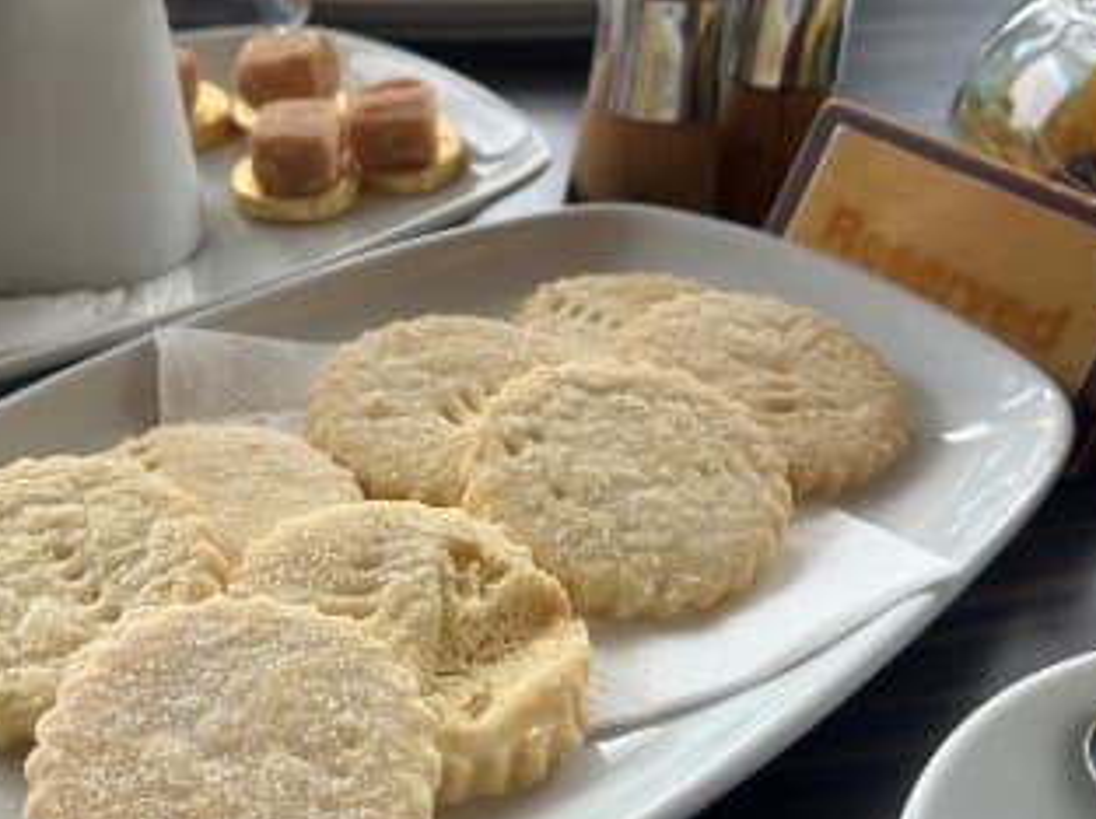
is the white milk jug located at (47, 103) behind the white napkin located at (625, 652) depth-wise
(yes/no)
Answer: yes
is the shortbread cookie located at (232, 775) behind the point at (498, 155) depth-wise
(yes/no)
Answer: no
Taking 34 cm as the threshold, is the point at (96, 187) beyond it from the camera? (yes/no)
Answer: yes
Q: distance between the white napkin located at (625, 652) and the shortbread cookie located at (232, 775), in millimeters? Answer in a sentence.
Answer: The white napkin located at (625, 652) and the shortbread cookie located at (232, 775) are 92 mm apart.
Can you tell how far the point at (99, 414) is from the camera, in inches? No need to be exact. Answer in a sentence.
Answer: From the viewpoint of this photo, the point at (99, 414) is 20 in away.
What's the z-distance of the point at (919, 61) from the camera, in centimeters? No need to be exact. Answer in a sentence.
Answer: Measured from the camera, the point at (919, 61) is 74 cm away.
